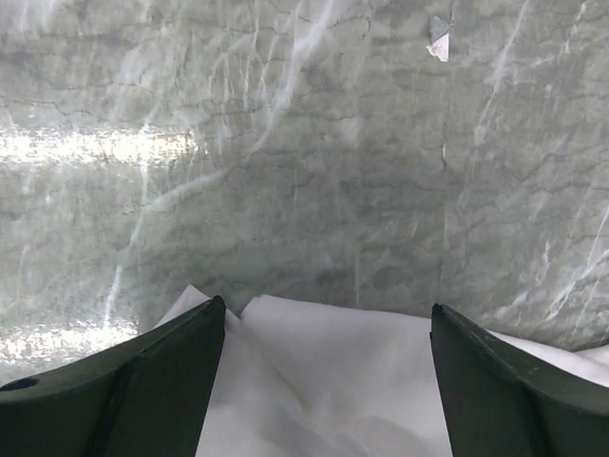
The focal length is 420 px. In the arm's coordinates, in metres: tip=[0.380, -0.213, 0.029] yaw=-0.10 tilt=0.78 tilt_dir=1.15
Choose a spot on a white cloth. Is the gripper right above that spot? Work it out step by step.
White cloth: pixel (324, 426)
Spot straight below the gripper: (317, 302)
Offset right in the image ≈ 0.002 m
Offset up in the image ≈ -0.050 m
Image right, in the arm's axes = (cos(yaw), sin(yaw)) = (cos(-0.10), sin(-0.10)) = (0.995, -0.100)
Image up, in the arm's axes = (-sin(yaw), cos(yaw)) = (0.100, 0.995)
Move = offset right × image right + offset up × image up = 0.002 × (0.995, -0.100) + (-0.050) × (0.100, 0.995) = (-0.003, -0.050) m
New position = tip + move = (0.380, -0.213) + (-0.003, -0.050) = (0.377, -0.263) m
Length of the move = √((-0.003)² + (-0.050)²) = 0.050 m
Lined up (within 0.02 m)? 0.050 ≥ 0.02, so no
